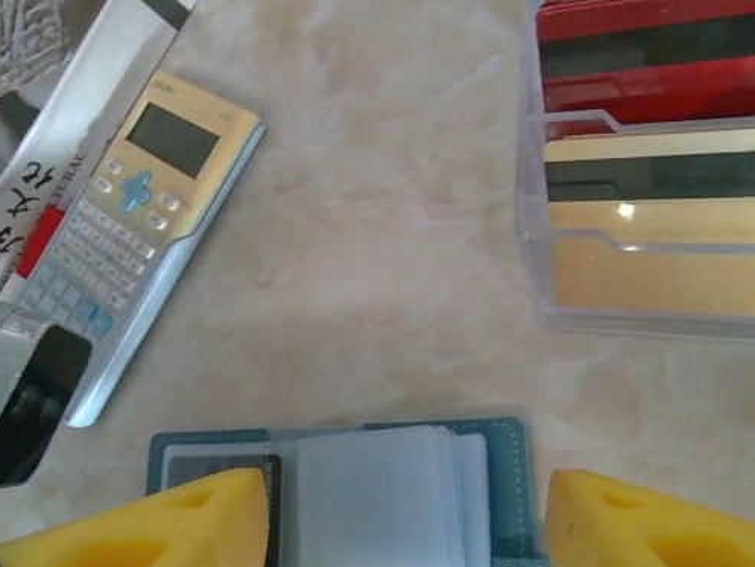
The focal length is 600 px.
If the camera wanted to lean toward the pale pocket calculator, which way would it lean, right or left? left
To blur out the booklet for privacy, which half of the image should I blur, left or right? left
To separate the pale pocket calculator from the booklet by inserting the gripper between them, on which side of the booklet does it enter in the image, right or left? right
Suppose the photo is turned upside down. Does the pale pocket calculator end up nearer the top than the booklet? yes
